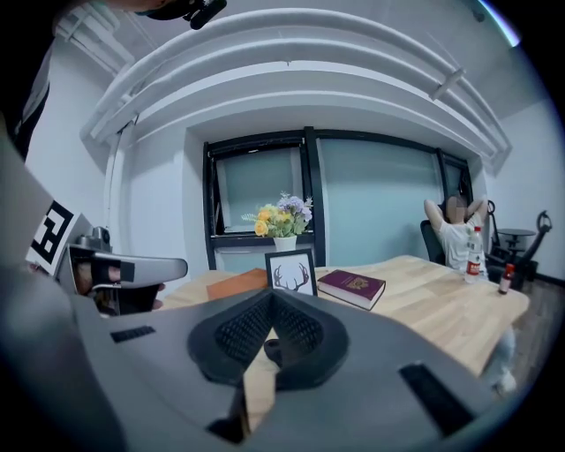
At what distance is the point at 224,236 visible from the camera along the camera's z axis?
107.4 centimetres

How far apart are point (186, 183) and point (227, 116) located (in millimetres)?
556

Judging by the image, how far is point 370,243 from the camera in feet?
3.443

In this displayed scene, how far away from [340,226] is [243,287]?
3.054 ft

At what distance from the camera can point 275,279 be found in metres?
0.384

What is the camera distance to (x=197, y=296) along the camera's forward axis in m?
0.477

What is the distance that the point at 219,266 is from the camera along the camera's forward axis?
1.125m

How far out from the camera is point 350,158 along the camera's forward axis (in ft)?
3.423

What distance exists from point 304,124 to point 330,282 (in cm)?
114.6

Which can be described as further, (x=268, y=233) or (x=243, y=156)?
(x=243, y=156)

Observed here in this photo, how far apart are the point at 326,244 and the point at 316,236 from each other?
0.556 ft

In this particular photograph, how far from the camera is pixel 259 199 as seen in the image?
1183mm

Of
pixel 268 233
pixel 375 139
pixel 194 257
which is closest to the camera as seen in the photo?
pixel 268 233

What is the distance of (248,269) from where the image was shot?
3.705 ft

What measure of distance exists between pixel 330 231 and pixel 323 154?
675mm

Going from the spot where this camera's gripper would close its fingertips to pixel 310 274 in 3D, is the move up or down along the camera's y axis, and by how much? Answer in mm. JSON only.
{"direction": "down", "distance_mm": 102}

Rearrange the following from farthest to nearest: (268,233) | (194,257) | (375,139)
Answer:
(375,139) > (194,257) > (268,233)

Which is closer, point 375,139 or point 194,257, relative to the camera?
point 194,257

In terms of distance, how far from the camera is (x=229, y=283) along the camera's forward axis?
459 millimetres

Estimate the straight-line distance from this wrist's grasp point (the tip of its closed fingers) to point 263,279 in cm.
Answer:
41.9

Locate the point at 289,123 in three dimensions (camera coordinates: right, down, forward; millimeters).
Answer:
(96, -812, 906)

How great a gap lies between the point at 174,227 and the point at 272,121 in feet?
3.452

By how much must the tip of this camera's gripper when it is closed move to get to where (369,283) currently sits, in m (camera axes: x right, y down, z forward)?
(0.337, 0.157, 0.293)

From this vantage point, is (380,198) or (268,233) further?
(380,198)

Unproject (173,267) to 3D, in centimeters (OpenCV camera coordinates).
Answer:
(-11.9, 4.8, 12.7)

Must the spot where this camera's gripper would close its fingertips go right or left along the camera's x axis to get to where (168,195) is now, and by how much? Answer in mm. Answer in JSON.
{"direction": "left", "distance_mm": 763}

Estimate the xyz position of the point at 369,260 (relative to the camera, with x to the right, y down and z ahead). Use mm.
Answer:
(842, 325, 1054)
